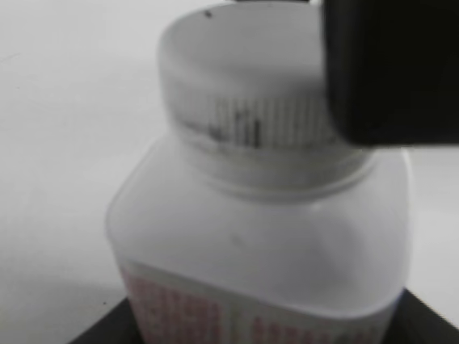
Q1. Along the approach vector, what's the offset from the TCP to the bottle?
A1. 4.1 centimetres along the approach axis.

